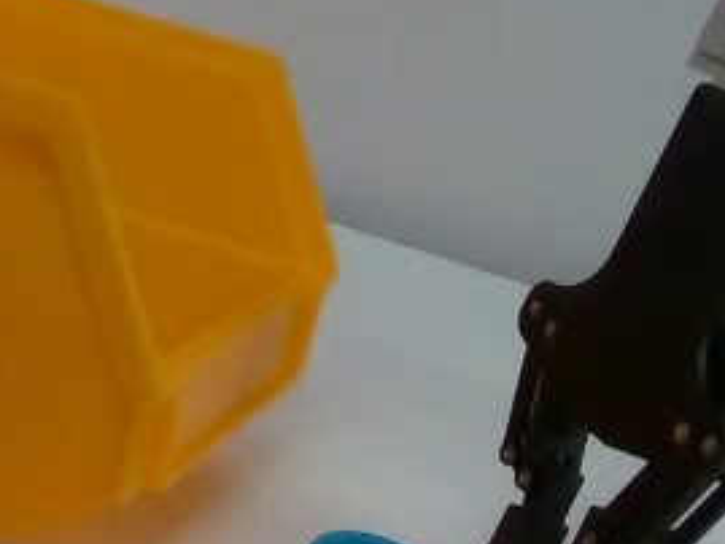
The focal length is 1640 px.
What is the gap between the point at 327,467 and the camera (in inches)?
20.22

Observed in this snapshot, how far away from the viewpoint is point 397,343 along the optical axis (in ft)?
2.121

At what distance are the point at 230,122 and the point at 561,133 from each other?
332mm

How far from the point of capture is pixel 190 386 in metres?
0.401

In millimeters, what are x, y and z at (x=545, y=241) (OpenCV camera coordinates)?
(90, -15, 808)

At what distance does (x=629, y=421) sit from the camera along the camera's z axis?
16.78 inches

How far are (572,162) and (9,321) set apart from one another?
17.76 inches

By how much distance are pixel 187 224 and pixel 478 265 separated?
1.103 ft

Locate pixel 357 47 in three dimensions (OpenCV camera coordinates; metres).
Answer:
(-0.003, -0.112, 0.807)

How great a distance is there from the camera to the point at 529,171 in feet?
2.628

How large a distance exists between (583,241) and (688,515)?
1.233ft

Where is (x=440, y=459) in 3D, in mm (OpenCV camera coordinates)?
(25, 61, 541)

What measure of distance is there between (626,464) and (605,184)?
24.1cm

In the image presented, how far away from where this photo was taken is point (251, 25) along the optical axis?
2.686 feet

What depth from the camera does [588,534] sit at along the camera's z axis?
17.06 inches

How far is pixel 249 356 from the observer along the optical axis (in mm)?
452

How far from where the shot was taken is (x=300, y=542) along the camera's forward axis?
0.459 meters

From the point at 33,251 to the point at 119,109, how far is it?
0.415 feet
